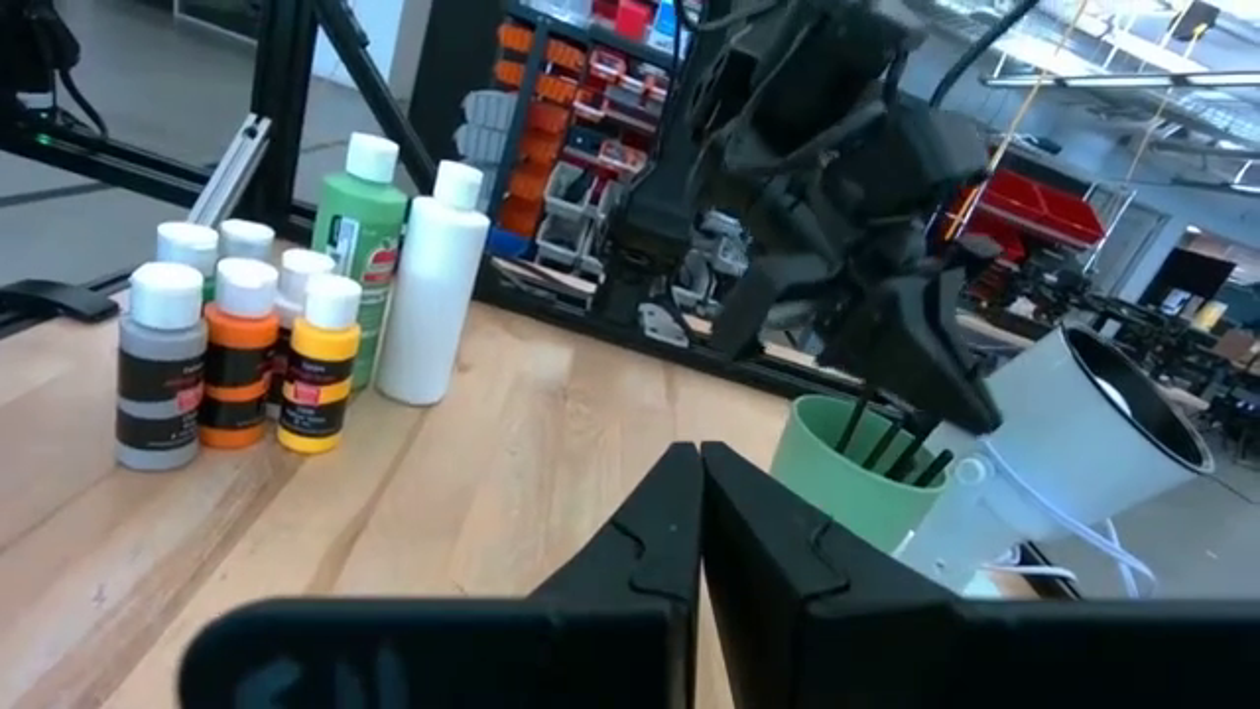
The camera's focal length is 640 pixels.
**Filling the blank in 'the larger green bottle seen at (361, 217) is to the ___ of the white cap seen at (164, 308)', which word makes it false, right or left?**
left

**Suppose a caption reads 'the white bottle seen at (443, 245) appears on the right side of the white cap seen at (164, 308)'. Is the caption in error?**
no

